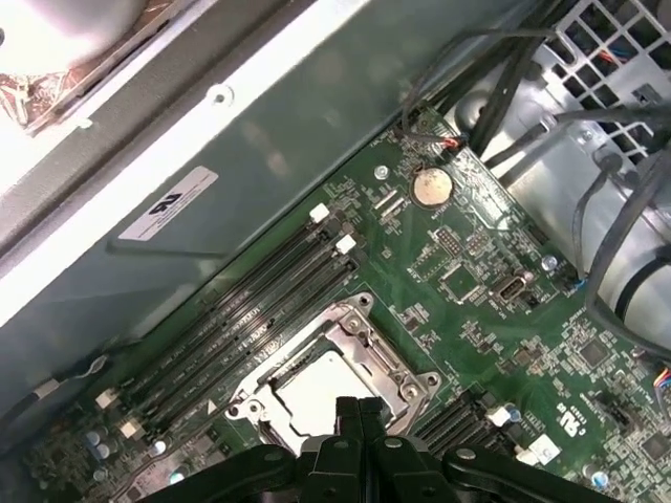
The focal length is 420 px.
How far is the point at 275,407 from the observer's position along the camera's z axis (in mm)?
218

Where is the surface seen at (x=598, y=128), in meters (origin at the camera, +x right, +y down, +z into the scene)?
(0.144, -0.070, 0.224)

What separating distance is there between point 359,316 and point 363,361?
0.023 meters

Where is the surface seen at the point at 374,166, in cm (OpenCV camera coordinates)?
(2.3, -4.9, 22.4)

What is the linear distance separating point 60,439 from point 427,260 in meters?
0.228

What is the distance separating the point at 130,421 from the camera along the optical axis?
0.211m

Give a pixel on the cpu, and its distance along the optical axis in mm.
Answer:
(315, 390), 217 mm

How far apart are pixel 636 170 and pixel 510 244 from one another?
80 millimetres

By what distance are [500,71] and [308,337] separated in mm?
184

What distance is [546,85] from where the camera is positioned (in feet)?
0.769

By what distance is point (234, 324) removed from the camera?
0.742 ft

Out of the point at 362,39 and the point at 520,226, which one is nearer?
the point at 362,39

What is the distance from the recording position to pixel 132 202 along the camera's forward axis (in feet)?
0.259

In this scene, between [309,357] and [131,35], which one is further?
[131,35]

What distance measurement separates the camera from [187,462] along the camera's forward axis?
228 millimetres

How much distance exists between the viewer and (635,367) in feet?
0.712

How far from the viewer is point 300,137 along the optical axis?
148 mm
